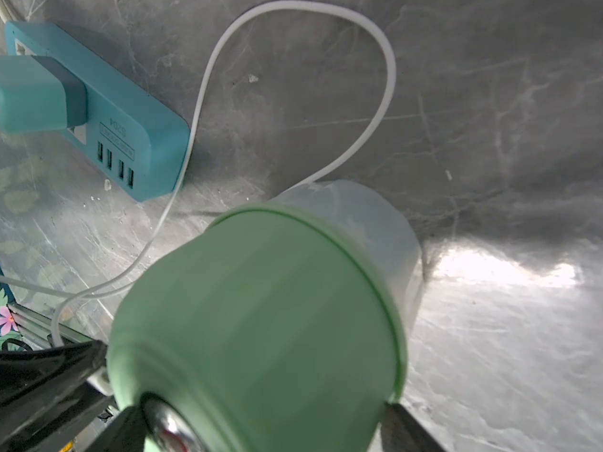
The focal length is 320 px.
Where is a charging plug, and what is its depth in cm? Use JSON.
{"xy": [38, 97], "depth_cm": 17.8}
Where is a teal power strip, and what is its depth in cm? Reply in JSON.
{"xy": [130, 136], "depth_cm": 18.1}
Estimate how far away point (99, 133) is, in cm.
19.5
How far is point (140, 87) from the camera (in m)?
0.20
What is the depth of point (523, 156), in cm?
10.6
